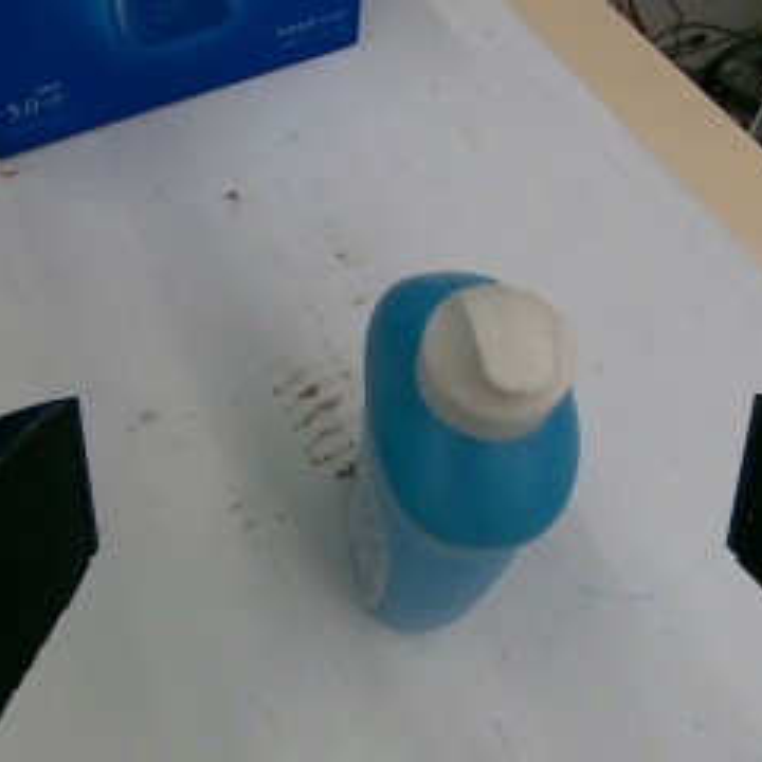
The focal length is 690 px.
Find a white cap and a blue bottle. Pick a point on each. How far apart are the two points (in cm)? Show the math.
White cap: at (496, 347), depth ≈ 14.2 cm
Blue bottle: at (468, 455), depth ≈ 15.4 cm
Gap across the image ≈ 2.4 cm
Depth gap = 15.4 − 14.2 = 1.2 cm
Straight-line distance = √(gap across the image² + depth gap²) = √(2.4² + 1.2²) = 2.7 cm
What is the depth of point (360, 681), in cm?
28.7
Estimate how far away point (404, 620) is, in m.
0.271
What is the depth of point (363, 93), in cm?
43.6
